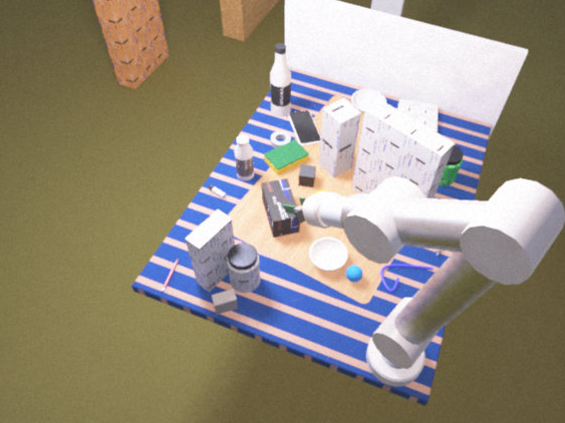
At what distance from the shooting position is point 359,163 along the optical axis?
49.59 inches

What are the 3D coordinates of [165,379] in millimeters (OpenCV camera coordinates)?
(-380, 550, 1680)

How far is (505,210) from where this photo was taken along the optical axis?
22.52 inches

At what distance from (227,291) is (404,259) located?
438mm

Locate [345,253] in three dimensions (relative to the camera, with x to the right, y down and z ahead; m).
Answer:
(0.154, 0.100, 1.193)

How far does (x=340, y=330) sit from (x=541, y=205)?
2.033 ft

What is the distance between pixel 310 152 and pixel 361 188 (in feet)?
0.676

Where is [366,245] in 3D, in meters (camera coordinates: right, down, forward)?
(0.126, 0.050, 0.733)

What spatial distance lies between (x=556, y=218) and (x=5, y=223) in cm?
205.9

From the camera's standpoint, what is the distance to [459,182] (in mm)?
1365

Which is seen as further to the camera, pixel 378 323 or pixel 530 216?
pixel 378 323

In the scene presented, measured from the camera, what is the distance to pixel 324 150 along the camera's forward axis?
4.398ft

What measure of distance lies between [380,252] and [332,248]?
1.663 ft

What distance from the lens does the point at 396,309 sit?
37.69 inches

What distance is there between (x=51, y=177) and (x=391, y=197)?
1.888 m

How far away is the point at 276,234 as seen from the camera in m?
1.242

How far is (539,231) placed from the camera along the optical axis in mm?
559

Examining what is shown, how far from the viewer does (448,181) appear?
133.6cm

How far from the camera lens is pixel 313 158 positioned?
4.654 feet
